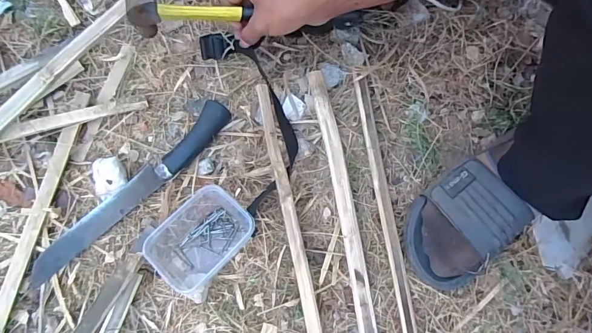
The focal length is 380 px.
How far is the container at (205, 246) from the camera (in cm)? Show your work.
Opposite edges: (161, 276), (237, 200)
True size: about 12.1 cm
Size in the image = sqrt((237 - 161)^2 + (276 - 200)^2) = 107 px
Depth = focal length * true size / size in the image = 380 * 12.1 / 107 = 43.0 cm
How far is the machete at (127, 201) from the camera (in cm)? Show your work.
Opposite edges: (30, 287), (226, 107)
True size: about 32.4 cm
Size in the image = sqrt((226 - 30)^2 + (287 - 107)^2) = 266 px
Depth = focal length * true size / size in the image = 380 * 32.4 / 266 = 46.3 cm
